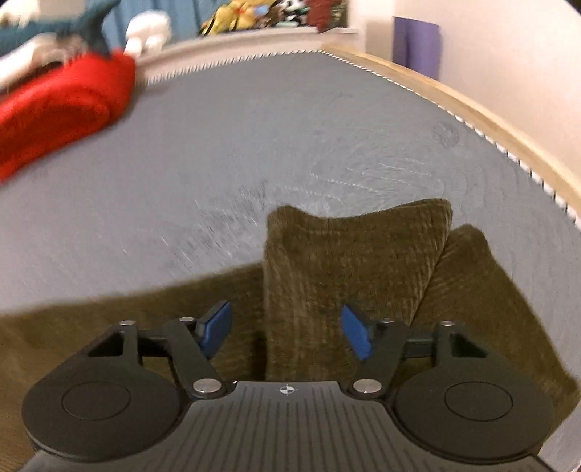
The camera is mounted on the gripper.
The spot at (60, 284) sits 31 cm from the camera.
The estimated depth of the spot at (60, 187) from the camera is 50 cm.
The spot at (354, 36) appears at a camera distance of 115 cm.
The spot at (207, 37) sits 114 cm from the camera.
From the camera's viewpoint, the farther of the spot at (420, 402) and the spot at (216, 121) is the spot at (216, 121).
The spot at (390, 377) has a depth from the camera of 6 cm.
